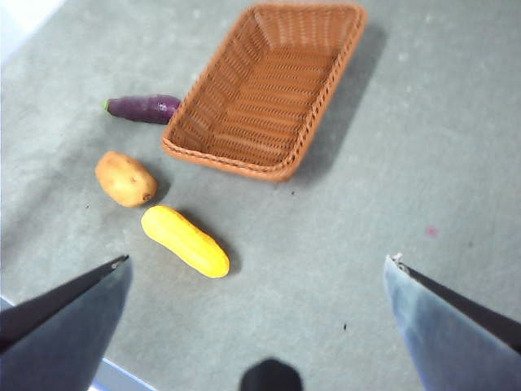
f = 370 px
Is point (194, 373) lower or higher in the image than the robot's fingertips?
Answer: Point (194, 373) is lower in the image.
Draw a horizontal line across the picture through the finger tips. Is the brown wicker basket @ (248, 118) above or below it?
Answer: The brown wicker basket @ (248, 118) appears above the finger tips in the picture.
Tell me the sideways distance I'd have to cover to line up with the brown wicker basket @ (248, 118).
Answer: That's 25 millimetres to the left.
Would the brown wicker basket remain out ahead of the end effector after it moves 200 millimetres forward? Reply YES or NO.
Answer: YES
